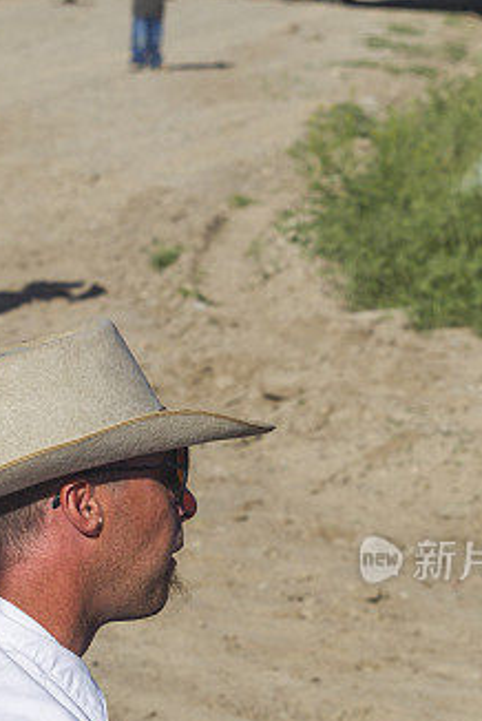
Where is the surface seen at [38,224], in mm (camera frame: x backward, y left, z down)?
(-13624, 1261, -846)

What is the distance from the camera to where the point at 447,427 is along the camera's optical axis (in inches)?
383

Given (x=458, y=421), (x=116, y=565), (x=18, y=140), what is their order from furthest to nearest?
1. (x=18, y=140)
2. (x=458, y=421)
3. (x=116, y=565)

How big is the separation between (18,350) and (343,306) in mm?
8630

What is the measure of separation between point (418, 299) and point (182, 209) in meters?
2.80

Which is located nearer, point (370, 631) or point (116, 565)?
point (116, 565)

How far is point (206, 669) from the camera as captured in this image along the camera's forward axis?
7.29m

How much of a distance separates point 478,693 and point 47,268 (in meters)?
6.02

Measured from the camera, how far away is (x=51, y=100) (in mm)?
17311

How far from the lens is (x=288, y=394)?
10.3 meters

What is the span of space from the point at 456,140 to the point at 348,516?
5327 millimetres

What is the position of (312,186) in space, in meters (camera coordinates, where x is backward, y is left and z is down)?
(-12.45, -0.40, -0.97)

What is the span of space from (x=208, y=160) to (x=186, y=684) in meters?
8.24

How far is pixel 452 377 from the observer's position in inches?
407

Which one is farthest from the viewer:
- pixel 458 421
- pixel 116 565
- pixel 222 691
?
pixel 458 421

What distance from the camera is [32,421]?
2.92 metres

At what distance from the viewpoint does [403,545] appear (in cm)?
860

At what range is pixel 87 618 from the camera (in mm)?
2872

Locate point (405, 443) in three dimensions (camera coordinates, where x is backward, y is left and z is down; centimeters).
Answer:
(-957, -72, 36)

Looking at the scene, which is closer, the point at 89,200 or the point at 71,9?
the point at 89,200

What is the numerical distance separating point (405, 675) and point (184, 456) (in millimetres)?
4480

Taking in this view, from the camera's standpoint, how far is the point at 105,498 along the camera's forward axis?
2910 mm

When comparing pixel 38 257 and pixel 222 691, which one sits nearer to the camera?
pixel 222 691
